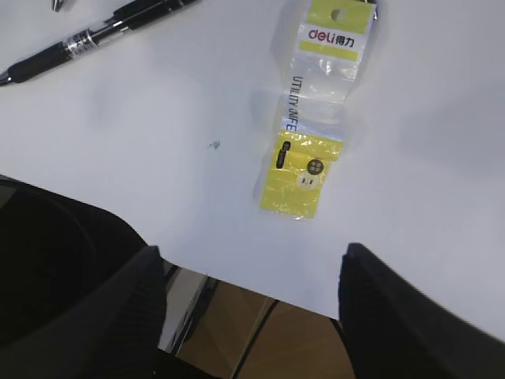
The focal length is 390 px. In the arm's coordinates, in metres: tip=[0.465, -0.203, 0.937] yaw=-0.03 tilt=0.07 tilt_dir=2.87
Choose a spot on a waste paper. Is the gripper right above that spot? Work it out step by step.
Waste paper: pixel (309, 150)
Spot straight below the gripper: (260, 125)
Gap right in the picture: about 0.030 m
Gap up in the picture: about -0.009 m
Picture right, in the arm's axes = (cos(yaw), sin(yaw)) = (cos(-0.03), sin(-0.03)) = (1.000, -0.030)
Picture up, in the arm's axes = (-sin(yaw), cos(yaw)) = (0.030, 1.000)
Move = gap right * picture right + gap up * picture up = 0.030 * (1.000, -0.030) + (-0.009) * (0.030, 1.000) = (0.030, -0.010) m
Goal = tip + move = (0.465, -0.203) + (0.030, -0.010) = (0.495, -0.213) m
Length of the move = sqrt(0.030^2 + (-0.010)^2) = 0.032 m
Lined up (within 0.02 m)? 0.032 >= 0.02, so no
